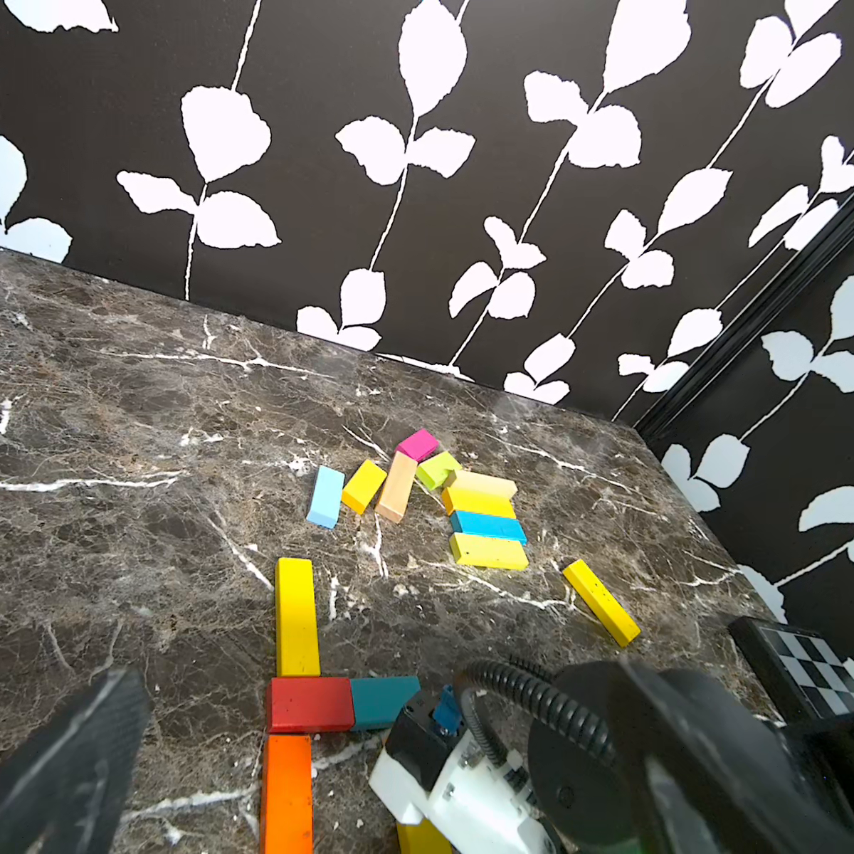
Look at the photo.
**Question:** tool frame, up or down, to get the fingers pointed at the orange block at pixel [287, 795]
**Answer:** Down.

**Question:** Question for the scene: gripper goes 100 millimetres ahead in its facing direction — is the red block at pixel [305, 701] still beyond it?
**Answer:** Yes.

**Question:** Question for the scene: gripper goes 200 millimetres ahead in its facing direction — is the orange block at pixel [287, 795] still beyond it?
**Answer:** No.

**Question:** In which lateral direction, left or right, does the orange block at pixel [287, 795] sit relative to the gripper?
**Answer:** Left.

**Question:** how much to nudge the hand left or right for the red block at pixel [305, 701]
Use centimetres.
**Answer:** 4 centimetres to the left.

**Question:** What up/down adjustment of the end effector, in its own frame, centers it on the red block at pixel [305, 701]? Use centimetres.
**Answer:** 23 centimetres down.

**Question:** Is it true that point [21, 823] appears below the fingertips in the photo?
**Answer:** Yes.

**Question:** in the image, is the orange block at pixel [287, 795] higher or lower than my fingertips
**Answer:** Lower.

